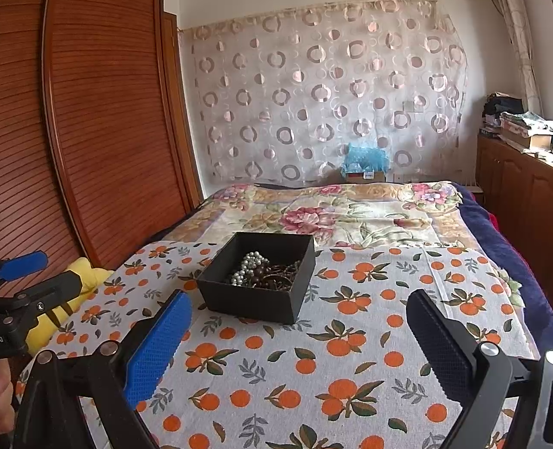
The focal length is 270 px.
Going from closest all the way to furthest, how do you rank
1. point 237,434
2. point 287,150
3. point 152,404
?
point 237,434 < point 152,404 < point 287,150

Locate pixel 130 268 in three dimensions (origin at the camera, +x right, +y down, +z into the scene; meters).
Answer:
(-0.301, 0.090, 0.479)

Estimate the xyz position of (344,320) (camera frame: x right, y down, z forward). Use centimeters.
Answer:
(8.1, 11.7, 29.9)

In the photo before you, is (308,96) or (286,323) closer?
(286,323)

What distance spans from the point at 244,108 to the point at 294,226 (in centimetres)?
138.4

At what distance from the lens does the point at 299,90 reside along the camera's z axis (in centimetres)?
188.7

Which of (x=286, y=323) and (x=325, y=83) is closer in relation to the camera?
(x=286, y=323)

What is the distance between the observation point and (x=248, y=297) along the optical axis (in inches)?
11.99

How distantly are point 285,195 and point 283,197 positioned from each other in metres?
0.028

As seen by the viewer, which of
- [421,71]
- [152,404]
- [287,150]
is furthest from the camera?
[287,150]

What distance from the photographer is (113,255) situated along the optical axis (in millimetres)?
948

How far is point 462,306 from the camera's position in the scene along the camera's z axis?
10.42 inches

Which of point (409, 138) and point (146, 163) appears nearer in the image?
point (146, 163)

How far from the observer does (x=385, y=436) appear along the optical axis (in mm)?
160

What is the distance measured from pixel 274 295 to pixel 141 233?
104.3 centimetres

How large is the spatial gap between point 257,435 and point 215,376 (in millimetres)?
88

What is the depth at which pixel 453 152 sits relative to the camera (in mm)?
1711

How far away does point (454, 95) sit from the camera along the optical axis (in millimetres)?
1512

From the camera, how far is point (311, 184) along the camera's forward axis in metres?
2.211

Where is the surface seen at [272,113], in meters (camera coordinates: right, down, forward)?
(-0.045, -0.903, 2.024)

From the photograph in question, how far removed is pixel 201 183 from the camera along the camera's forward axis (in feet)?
8.190

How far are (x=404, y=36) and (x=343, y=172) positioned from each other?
4.012ft

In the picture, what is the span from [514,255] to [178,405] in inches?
41.26
